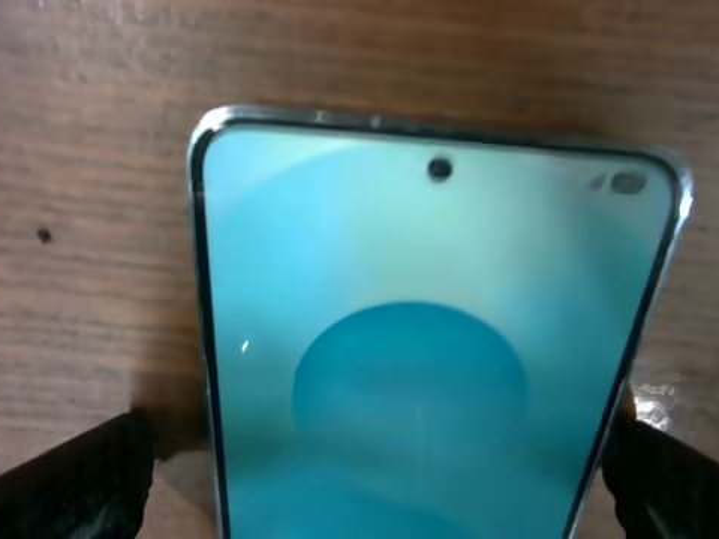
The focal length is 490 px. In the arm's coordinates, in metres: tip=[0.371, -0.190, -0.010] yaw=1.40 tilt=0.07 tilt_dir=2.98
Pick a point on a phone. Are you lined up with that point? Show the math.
Phone: at (432, 261)
Going straight down, the gripper lands at: (382, 442)
Offset right in the picture ≈ 0.007 m
Offset up in the picture ≈ 0.041 m
Picture right, in the arm's axes = (cos(yaw), sin(yaw)) = (cos(1.40), sin(1.40)) = (0.170, 0.985)
Picture up, in the arm's axes = (-sin(yaw), cos(yaw)) = (-0.985, 0.170)
Move = offset right * picture right + offset up * picture up = 0.007 * (0.170, 0.985) + 0.041 * (-0.985, 0.170) = (-0.039, 0.014) m
New position = tip + move = (0.371, -0.190) + (-0.039, 0.014) = (0.332, -0.176) m
Distance to move = sqrt((-0.039)^2 + 0.014^2) = 0.041 m
Lined up (within 0.02 m)? 0.041 >= 0.02, so no
